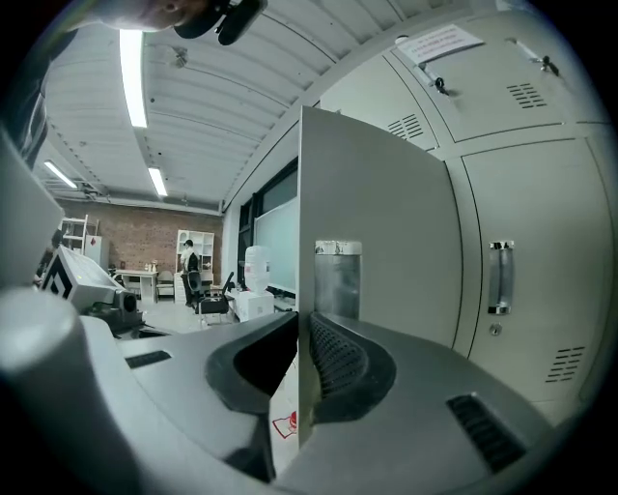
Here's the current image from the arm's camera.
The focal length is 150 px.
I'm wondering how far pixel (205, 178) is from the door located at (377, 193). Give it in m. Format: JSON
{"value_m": 3.72}
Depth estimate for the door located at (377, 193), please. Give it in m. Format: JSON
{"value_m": 0.13}
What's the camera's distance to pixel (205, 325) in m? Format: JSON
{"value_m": 2.06}
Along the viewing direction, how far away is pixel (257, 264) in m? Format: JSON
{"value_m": 1.41}
